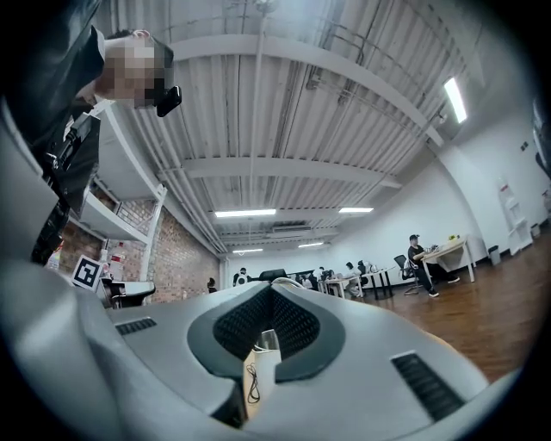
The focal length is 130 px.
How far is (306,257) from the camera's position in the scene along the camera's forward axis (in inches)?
186.31

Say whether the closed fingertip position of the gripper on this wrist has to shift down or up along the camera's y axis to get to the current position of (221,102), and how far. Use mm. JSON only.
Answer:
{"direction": "up", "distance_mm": 1442}

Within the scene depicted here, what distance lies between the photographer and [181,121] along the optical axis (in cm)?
124.1

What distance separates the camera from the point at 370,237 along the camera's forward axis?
11.820ft

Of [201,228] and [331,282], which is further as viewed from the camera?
[331,282]

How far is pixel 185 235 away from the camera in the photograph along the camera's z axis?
2.61 m

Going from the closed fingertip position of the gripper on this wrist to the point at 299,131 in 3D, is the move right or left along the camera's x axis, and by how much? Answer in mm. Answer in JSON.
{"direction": "right", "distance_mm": 373}

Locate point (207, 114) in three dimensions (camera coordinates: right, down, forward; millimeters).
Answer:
(-843, -1326, 1265)

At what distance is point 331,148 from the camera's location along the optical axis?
77.49 inches

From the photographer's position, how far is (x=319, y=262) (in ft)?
16.72

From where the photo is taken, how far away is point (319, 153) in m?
2.06

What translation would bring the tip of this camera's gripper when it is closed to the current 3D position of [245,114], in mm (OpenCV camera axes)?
(-355, -1391, 1279)

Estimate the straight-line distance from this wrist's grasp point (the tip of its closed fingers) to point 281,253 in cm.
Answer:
478.2

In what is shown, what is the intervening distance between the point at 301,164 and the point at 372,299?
3580 mm

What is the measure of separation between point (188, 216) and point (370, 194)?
16.105 feet

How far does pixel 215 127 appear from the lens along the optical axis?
1.46 m

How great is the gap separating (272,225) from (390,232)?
11.837ft

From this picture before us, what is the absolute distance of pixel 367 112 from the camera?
1.37m

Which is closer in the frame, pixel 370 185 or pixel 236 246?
pixel 370 185

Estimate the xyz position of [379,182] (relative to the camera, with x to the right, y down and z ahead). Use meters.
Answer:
(2.394, -0.848, 2.431)

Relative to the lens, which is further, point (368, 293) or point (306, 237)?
point (306, 237)

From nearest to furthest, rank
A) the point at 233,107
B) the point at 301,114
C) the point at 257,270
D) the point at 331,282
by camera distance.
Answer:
the point at 233,107 < the point at 301,114 < the point at 331,282 < the point at 257,270

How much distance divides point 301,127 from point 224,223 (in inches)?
119.54

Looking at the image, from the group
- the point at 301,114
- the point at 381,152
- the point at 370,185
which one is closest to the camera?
the point at 301,114

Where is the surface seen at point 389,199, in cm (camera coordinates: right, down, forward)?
(331.5, -57.4, 299.3)

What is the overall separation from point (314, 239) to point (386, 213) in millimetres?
2693

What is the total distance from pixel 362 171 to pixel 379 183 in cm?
56.6
